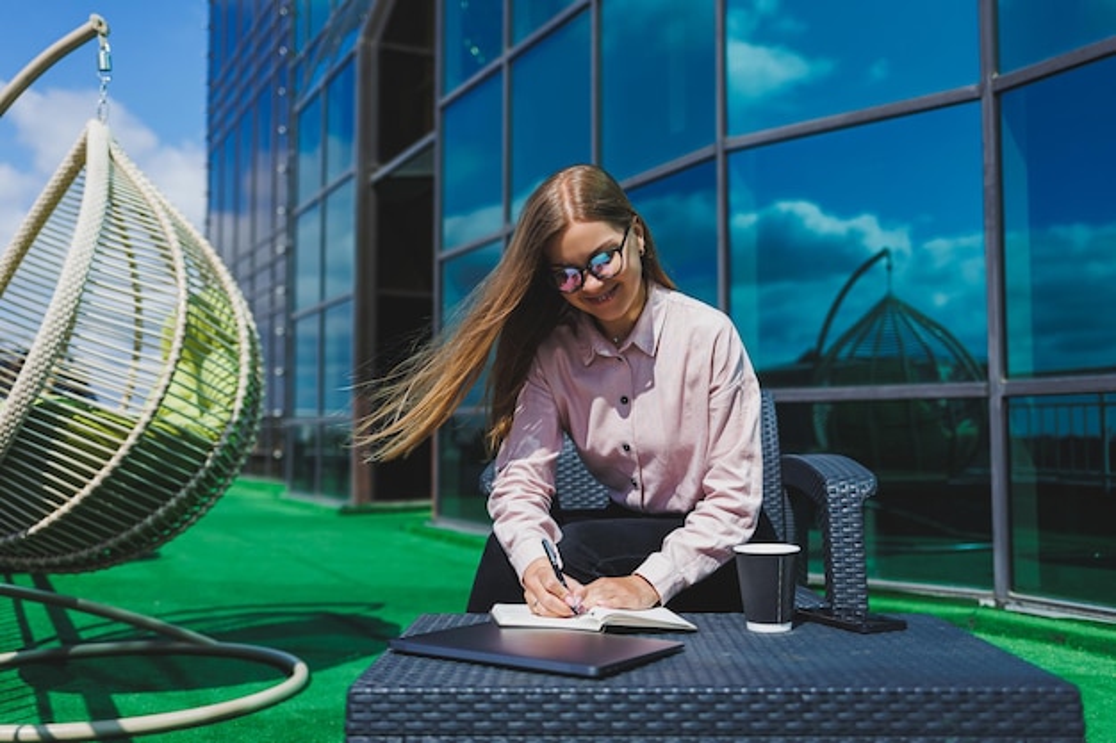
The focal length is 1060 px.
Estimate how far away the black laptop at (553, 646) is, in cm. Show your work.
Opposite edges: (401, 637), (656, 661)
Real span ≈ 31.0 cm
Span in the image = √((656 − 401)² + (661 − 637)²) = 256 px
Distance = focal length × real span ÷ span in the image = 1060 × 31.0 ÷ 256 = 128.4 cm
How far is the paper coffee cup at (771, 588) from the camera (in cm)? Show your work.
Opposite edges: (767, 542), (767, 633)
Real span ≈ 12.5 cm
Span in the image = 633 − 542 = 91 px
Distance = focal length × real span ÷ span in the image = 1060 × 12.5 ÷ 91 = 145.6 cm
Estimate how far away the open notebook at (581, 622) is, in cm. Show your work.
Opposite edges: (490, 617), (686, 620)
Real span ≈ 26.6 cm
Span in the image = √((686 − 490)² + (620 − 617)²) = 196 px
Distance = focal length × real span ÷ span in the image = 1060 × 26.6 ÷ 196 = 143.9 cm
